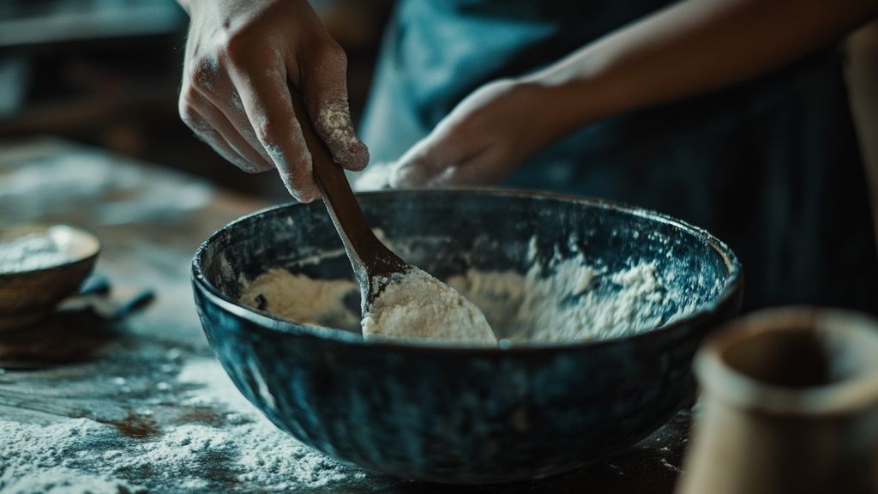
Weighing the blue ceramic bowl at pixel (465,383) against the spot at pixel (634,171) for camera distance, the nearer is the blue ceramic bowl at pixel (465,383).
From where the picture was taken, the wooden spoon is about 28.9 inches away.
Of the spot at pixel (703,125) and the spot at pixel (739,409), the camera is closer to the spot at pixel (739,409).
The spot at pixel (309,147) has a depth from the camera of 28.9 inches.
